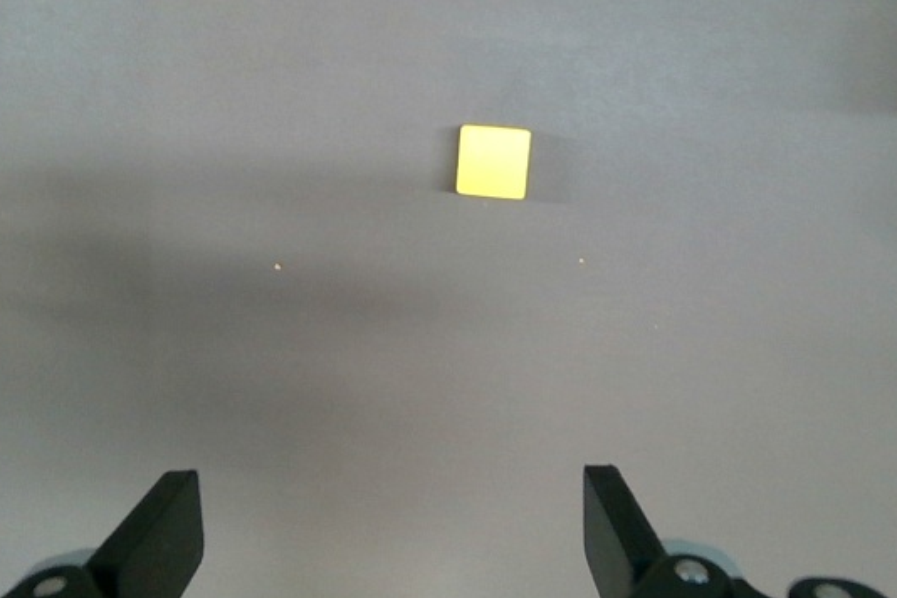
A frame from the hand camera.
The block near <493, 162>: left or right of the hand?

Right, judging by the image.

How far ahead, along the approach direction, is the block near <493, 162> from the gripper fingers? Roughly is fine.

12 in from the fingertips.

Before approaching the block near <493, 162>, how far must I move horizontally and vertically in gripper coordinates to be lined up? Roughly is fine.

It's 2 in right and 3 in up.

